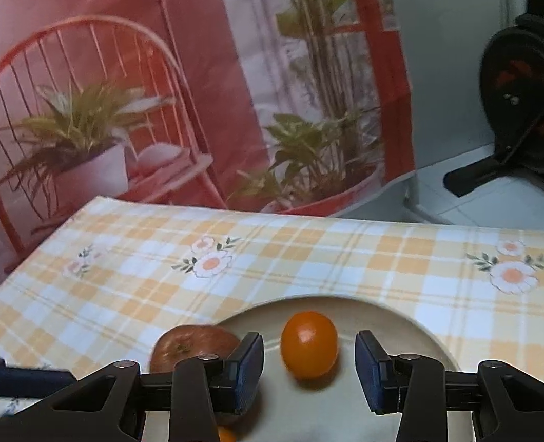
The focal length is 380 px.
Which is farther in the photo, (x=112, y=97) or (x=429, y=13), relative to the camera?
(x=429, y=13)

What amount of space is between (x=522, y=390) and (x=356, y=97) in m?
0.81

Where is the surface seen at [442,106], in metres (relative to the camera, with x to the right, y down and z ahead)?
(0.599, -0.424, 1.235)

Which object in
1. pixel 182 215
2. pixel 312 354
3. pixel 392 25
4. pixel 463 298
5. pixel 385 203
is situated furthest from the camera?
pixel 385 203

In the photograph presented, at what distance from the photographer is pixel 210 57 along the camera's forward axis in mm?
649

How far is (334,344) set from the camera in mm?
219

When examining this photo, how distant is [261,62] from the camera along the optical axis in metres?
0.69

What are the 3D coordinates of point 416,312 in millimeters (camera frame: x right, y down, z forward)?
(101, 64, 249)

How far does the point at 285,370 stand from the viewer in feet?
0.76

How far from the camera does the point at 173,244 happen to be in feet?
1.38

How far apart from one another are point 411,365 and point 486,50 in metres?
1.29

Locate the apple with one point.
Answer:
[193, 346]

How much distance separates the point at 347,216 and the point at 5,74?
2.648ft

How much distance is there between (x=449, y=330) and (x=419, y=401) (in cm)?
18.1

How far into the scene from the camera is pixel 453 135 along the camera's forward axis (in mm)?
1307

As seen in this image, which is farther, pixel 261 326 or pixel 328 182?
pixel 328 182

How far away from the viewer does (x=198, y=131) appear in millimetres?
700

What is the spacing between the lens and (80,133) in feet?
1.96
